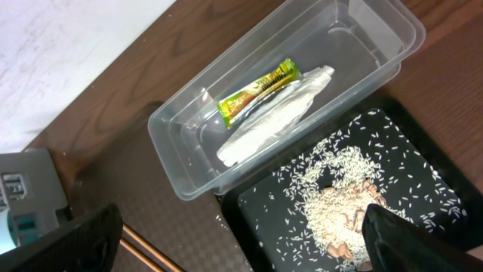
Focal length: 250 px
Before grasping the white wrapper near (279, 114), should you move the gripper right? (yes/no) -> yes
What is the distance that the fingertips are from the yellow-green wrapper near (234, 106)? Use mm. -> 294 millimeters
How far is the white wrapper near (279, 114) in front of your fingers, counting only the gripper's forward direction? Use mm. -> 257 millimeters
